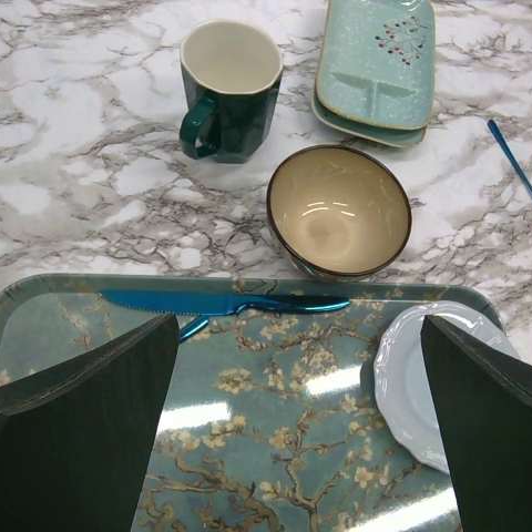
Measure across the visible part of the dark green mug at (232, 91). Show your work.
True span ≈ 7.6 cm
Edge pixels: (186, 90), (278, 92)
Span in the image = √((278 − 186)² + (92 − 90)²) = 92 px
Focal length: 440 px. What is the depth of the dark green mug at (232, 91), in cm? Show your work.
Distance from the camera = focal length × true span ÷ span in the image = 440 × 7.6 ÷ 92 = 36.3 cm
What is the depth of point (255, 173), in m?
0.45
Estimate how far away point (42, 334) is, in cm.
34.3
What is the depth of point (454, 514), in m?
0.35
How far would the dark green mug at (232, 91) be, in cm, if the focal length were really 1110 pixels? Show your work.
Distance from the camera = focal length × true span ÷ span in the image = 1110 × 7.6 ÷ 92 = 91.7 cm
